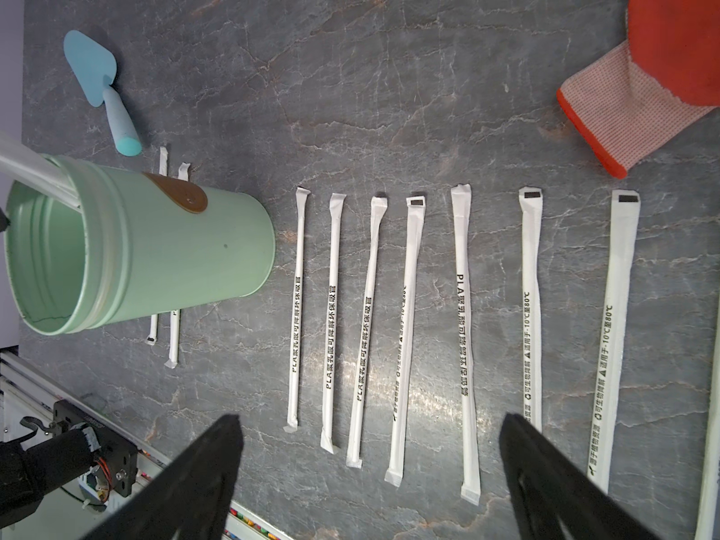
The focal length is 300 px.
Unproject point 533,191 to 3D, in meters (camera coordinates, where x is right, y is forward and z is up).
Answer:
(0.125, 0.213, 0.053)

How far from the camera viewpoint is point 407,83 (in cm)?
24.6

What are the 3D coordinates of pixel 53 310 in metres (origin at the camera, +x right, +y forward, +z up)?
(-0.213, 0.217, -0.026)

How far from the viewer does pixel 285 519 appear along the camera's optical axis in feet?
1.081

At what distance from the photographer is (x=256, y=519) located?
1.141 feet

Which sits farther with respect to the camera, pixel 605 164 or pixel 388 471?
pixel 388 471

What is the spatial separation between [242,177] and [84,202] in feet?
0.535

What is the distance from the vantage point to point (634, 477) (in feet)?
0.658

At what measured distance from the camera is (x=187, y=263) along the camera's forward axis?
0.232 meters

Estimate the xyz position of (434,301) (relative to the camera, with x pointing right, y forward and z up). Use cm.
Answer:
(6.2, 24.8, -2.3)

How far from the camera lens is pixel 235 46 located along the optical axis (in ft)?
1.042

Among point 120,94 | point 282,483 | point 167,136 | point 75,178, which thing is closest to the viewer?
point 75,178

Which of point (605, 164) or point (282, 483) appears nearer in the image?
point (605, 164)

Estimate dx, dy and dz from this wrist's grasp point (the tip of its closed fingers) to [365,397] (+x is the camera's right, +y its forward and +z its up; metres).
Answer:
(0.002, 0.184, -0.060)

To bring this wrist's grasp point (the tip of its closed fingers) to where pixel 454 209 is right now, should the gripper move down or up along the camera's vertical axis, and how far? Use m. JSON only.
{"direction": "up", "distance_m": 0.093}

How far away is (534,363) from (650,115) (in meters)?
0.165

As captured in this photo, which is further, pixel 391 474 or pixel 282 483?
pixel 282 483

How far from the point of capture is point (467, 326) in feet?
0.778

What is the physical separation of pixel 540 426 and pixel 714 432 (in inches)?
3.68

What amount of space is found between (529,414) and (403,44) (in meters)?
0.288

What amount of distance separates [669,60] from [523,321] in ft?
0.568

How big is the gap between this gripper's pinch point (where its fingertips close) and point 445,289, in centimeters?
16.6

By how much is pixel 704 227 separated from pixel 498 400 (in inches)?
6.51

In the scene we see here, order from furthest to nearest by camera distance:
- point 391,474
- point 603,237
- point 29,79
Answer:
point 29,79, point 391,474, point 603,237

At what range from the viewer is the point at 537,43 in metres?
0.207

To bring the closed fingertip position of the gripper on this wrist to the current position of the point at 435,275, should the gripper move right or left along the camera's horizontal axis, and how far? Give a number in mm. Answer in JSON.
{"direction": "right", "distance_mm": 59}

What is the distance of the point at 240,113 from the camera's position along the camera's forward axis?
321 millimetres
